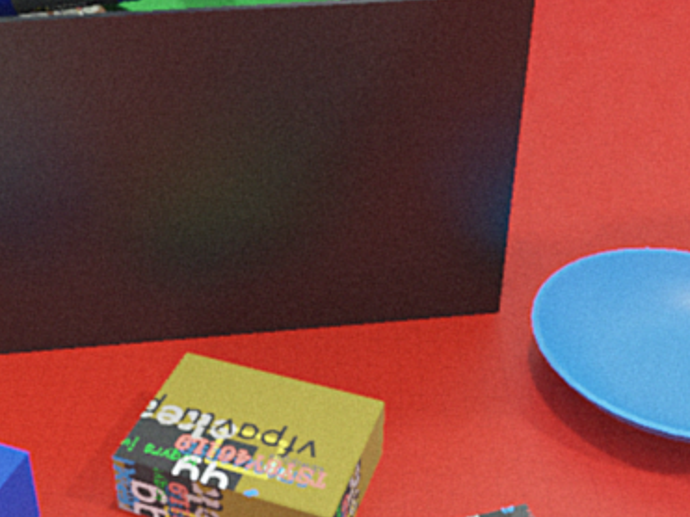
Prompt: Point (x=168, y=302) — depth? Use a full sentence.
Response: From the viewpoint of this photo, point (x=168, y=302) is 20.1 inches away.

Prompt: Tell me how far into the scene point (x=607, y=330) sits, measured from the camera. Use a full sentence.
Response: The distance from the camera to point (x=607, y=330) is 20.9 inches.

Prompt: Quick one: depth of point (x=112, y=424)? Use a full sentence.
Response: Looking through the camera, point (x=112, y=424) is about 18.7 inches away.

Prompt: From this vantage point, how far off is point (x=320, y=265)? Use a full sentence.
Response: As far as I can tell, point (x=320, y=265) is 20.2 inches from the camera.

